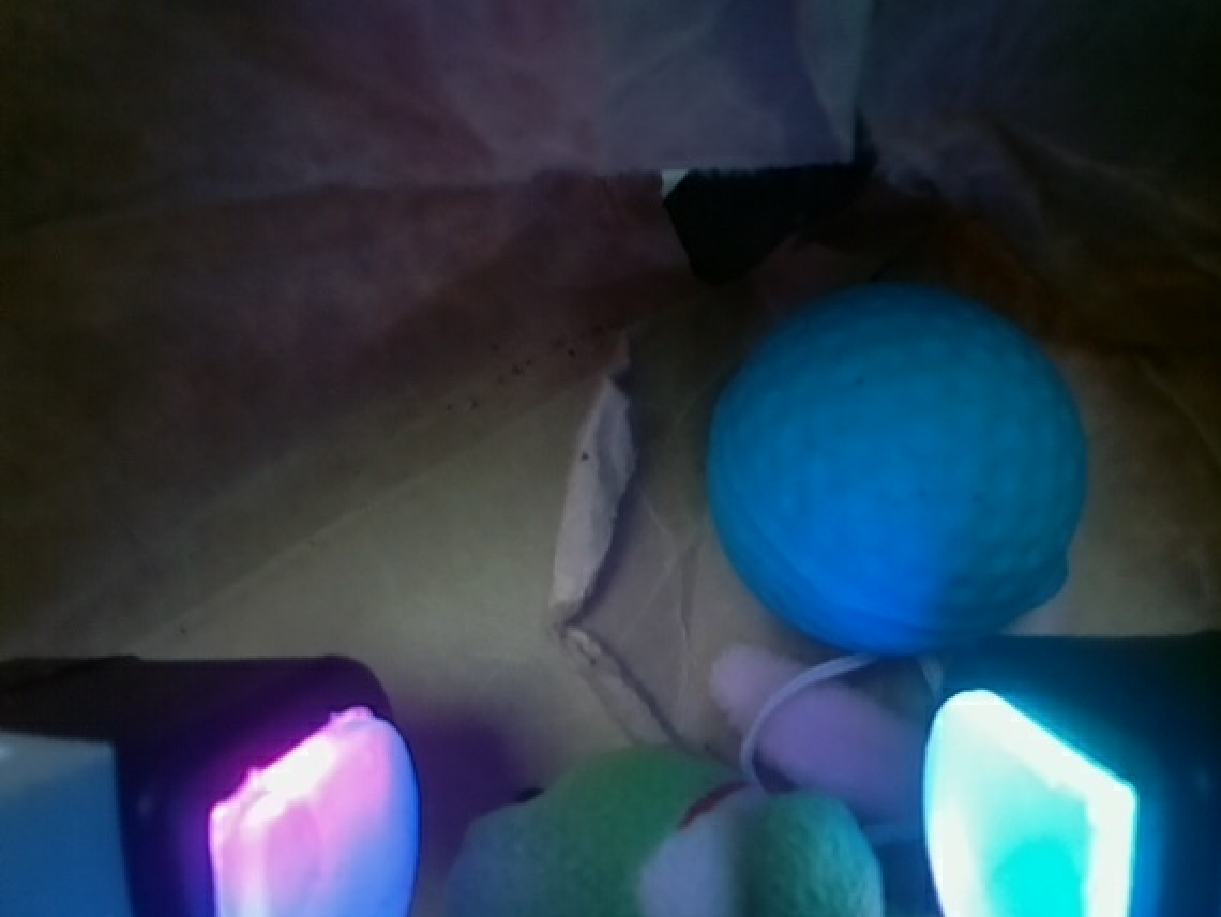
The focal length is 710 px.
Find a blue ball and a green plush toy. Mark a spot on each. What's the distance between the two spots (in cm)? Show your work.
Blue ball: pixel (896, 438), depth ≈ 6.6 cm
Green plush toy: pixel (650, 855), depth ≈ 5.5 cm
Gap in the image plane ≈ 4.0 cm
Depth gap = 6.6 - 5.5 = 1.1 cm
Total distance = √(gap in the image plane² + depth gap²) = √(4.0² + 1.1²) = 4.1 cm
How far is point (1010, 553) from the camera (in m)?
0.07
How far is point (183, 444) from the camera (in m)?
0.09
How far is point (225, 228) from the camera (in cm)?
8.4
